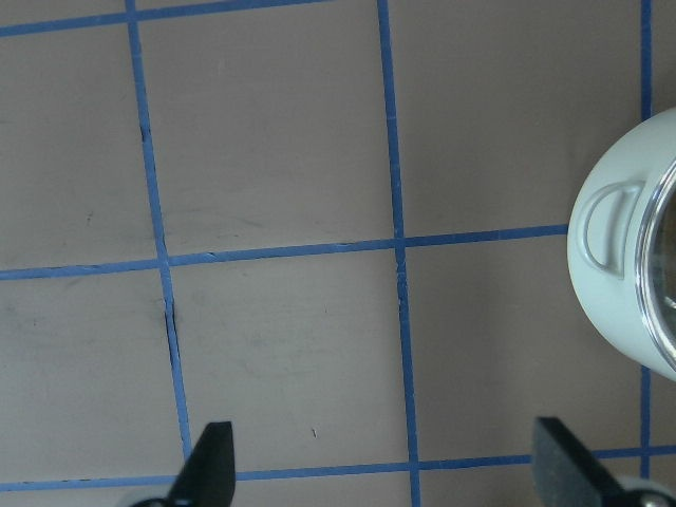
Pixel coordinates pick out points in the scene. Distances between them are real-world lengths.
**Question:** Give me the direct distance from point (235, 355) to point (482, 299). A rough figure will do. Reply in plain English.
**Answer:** Approximately 0.26 meters.

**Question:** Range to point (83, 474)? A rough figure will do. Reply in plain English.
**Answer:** Close to 0.53 meters.

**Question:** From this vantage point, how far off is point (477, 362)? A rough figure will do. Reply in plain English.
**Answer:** Close to 0.50 meters.

